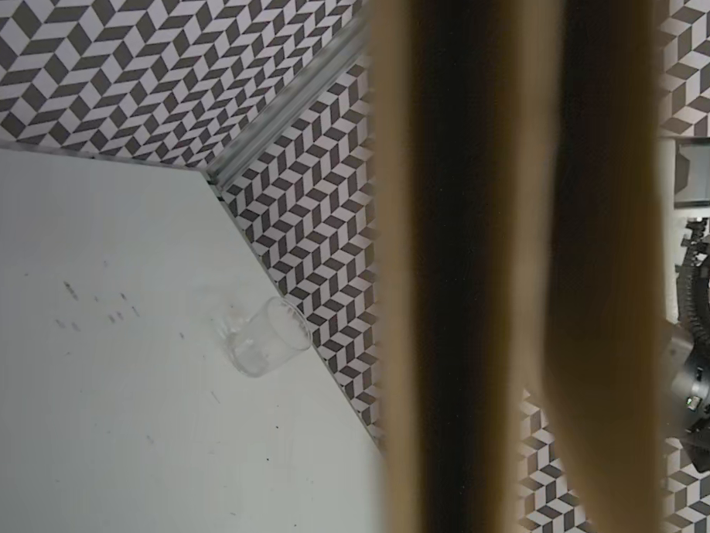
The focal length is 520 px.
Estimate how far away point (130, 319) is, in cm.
54.9
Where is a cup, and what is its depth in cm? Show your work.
Location: (271, 339)
Opposite edges: (251, 317), (283, 362)
Apparent size = √((283 − 251)² + (362 − 317)²) = 55 px
Real size ≈ 6.6 cm
Depth = focal length × real size / apparent size = 520 × 6.6 / 55 = 62.4 cm
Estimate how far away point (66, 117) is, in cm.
56.5
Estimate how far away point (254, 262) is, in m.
0.76
